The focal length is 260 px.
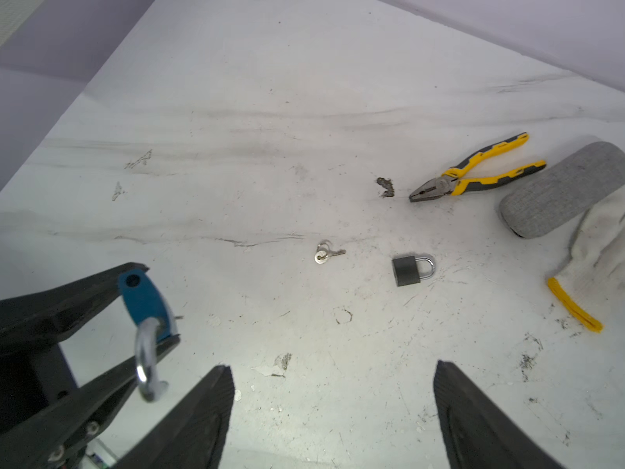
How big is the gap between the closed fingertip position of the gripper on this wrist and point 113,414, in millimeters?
143

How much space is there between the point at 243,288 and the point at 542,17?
53.9 cm

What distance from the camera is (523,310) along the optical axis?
11.71 inches

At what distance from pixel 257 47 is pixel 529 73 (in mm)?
422

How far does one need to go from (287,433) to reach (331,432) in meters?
0.050

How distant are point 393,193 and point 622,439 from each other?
0.346m

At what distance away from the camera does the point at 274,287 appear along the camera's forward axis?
34.7 cm

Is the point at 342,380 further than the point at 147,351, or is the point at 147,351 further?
the point at 342,380

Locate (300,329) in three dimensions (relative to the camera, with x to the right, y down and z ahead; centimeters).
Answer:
(-1.4, 11.0, 33.1)

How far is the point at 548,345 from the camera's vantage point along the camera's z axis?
0.940ft

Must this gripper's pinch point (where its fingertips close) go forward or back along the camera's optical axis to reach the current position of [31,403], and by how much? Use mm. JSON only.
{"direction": "forward", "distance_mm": 59}

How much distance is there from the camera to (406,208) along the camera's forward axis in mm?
343

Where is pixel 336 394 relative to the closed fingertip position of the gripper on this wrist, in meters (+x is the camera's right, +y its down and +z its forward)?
(0.023, 0.126, 0.214)

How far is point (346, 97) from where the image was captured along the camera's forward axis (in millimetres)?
392

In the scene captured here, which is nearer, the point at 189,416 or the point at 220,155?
the point at 189,416

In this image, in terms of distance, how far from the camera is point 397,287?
32.4 centimetres

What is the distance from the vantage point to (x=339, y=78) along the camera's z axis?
40.1 centimetres

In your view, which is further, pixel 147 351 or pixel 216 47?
pixel 216 47

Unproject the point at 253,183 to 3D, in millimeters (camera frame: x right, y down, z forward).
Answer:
(-83, -68, 383)

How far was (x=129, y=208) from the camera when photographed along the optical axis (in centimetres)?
40.4

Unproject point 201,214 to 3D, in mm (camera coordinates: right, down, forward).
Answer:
(-155, -27, 385)

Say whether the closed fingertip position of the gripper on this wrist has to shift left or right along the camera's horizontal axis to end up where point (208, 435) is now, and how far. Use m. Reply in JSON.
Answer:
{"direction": "left", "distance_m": 0.037}

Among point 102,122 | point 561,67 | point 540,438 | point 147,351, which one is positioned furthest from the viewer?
point 102,122

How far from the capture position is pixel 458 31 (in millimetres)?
388

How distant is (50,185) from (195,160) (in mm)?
232

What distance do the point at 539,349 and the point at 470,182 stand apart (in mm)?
198

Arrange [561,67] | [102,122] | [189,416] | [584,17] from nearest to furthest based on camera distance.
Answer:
[189,416]
[584,17]
[561,67]
[102,122]
